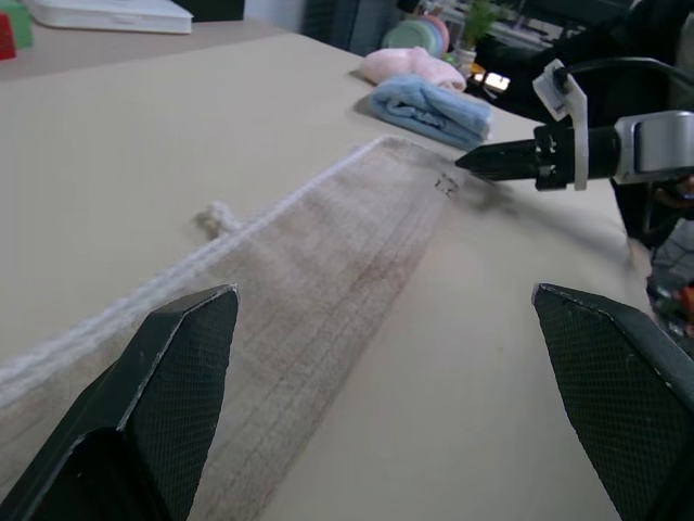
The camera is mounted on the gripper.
Who's farther from the camera here, the spot at column 449, row 255 or the spot at column 492, row 216? Tell me briefly. Probably the spot at column 492, row 216.
how far away is the spot at column 505, row 113 from the camera in this shot
Answer in a sentence. It's about 73.0 centimeters away.
Of the two, the spot at column 436, row 351 and the spot at column 208, row 211, which one is farther back? Answer in a sentence. The spot at column 208, row 211 is further away.
Camera distance of the spot at column 447, row 198? Answer in a sentence. The spot at column 447, row 198 sits about 40.3 centimeters away.
